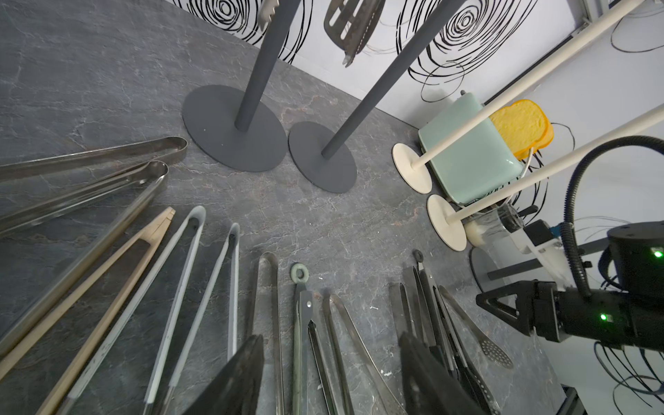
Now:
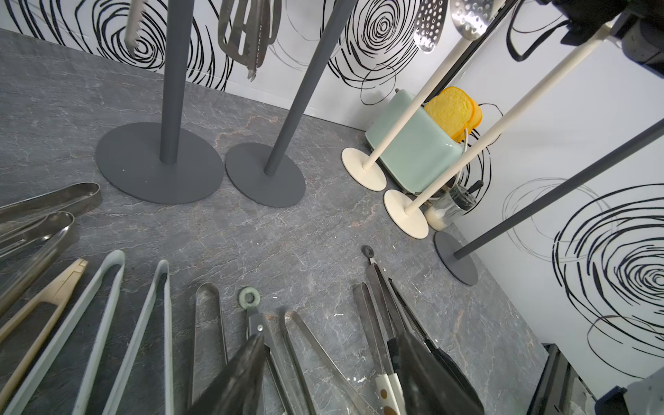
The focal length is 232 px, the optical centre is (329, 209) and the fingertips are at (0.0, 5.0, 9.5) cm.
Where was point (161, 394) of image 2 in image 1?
[224, 342]
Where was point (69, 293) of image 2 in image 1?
[161, 236]
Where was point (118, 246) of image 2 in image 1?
[196, 200]
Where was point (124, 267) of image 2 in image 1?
[204, 223]
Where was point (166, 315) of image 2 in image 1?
[234, 274]
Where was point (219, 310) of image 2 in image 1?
[276, 279]
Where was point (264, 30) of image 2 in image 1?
[374, 18]
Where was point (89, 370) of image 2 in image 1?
[174, 308]
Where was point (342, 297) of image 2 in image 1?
[379, 292]
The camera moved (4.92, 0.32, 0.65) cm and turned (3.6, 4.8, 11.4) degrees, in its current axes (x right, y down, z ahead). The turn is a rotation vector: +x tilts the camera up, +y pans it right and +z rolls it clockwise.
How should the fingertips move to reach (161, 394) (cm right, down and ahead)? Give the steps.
Same point in image 1: (224, 342)
Lens distortion: small
With the camera's turn undone = (224, 342) rotated by (-3.6, -4.8, -11.4) degrees = (227, 390)
Disparity in x = 227 - 161 = 66 px
Pixels from centre = 227 - 329 = -102 px
Depth = (focal length · move right - pixels from centre · move ahead) / disparity = (232 · 4.92 - (-102) · 0.65) / 66 = (1141.44 - (-66.3)) / 66 = 1207.74 / 66 = 18.3 cm
Right of the camera ≈ -13.3 cm
Down from the camera ≈ 13.7 cm
Offset = (right, down, depth) - fingertips = (-13.3, 13.7, 18.3) - (0.0, 5.0, 9.5) = (-13.3, 8.7, 8.8) cm
Between the fingers? no
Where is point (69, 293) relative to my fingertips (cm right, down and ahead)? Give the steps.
Same point in image 1: (161, 236)
Lens distortion: small
With the camera's turn undone = (161, 236) rotated by (-3.6, -4.8, -11.4) degrees = (138, 291)
Disparity in x = 138 - 69 = 69 px
Pixels from centre = 138 - 329 = -191 px
Depth = (focal length · move right - pixels from centre · move ahead) / disparity = (232 · 4.92 - (-191) · 0.65) / 69 = (1141.44 - (-124.15)) / 69 = 1265.59 / 69 = 18.3 cm
Right of the camera ≈ -20.6 cm
Down from the camera ≈ 6.1 cm
Offset = (right, down, depth) - fingertips = (-20.6, 6.1, 18.3) - (0.0, 5.0, 9.5) = (-20.6, 1.1, 8.8) cm
Between the fingers? no
